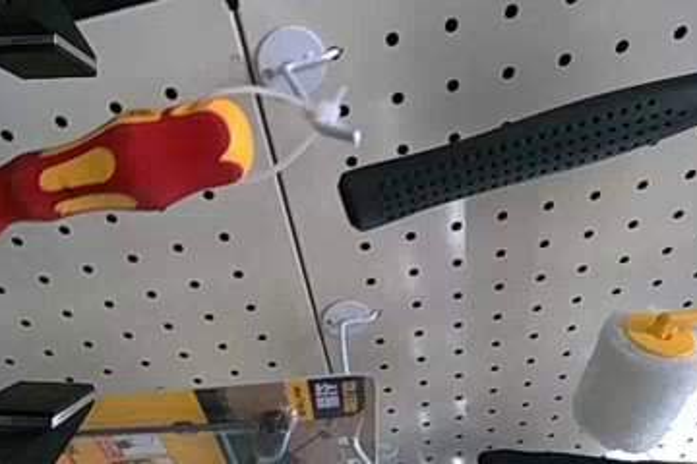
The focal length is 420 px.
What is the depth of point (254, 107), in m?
0.216
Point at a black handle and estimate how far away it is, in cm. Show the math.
Position in the image: (515, 145)
Opposite edges: (519, 120), (536, 177)
Size in the image = √((536 − 519)² + (177 − 120)²) = 59 px
Actual size ≈ 2.2 cm
Depth = focal length × actual size ÷ size in the image = 420 × 2.2 ÷ 59 = 15.7 cm
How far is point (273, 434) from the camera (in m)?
0.206
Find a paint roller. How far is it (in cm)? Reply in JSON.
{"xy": [639, 393], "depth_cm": 19.7}
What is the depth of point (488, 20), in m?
0.203
